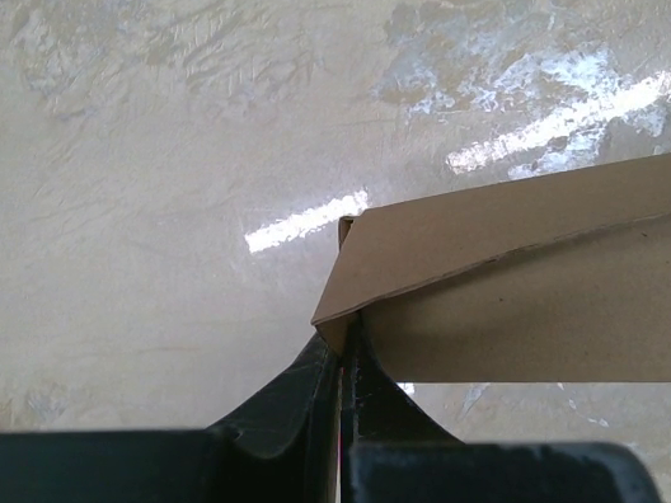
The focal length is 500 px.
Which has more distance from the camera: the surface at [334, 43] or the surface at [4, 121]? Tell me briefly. Looks like the surface at [4, 121].
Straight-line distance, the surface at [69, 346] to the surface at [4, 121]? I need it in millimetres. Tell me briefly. About 136 mm, straight-line.
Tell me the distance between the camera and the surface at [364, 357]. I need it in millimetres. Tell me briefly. 115 mm or so.
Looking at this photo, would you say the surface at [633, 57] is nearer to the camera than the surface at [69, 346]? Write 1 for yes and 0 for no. 1
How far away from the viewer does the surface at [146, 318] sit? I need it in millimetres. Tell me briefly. It's roughly 278 mm from the lens.
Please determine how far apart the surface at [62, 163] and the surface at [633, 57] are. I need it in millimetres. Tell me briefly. I'd say 295 mm.
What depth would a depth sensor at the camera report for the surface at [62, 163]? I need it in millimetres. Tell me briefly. It's 289 mm away.
